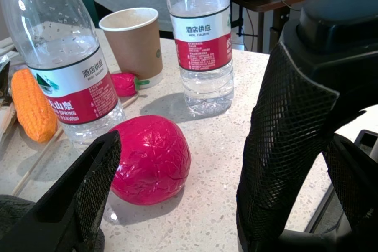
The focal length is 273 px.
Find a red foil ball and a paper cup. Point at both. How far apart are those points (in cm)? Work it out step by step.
Red foil ball: pixel (151, 159), depth ≈ 21.2 cm
Paper cup: pixel (135, 40), depth ≈ 35.2 cm
Gap across the image ≈ 16.0 cm
Depth gap = 35.2 − 21.2 = 14.0 cm
Straight-line distance = √(gap across the image² + depth gap²) = √(16.0² + 14.0²) = 21.3 cm
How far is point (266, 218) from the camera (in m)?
0.102
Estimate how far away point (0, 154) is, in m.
0.317
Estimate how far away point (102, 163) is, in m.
0.104
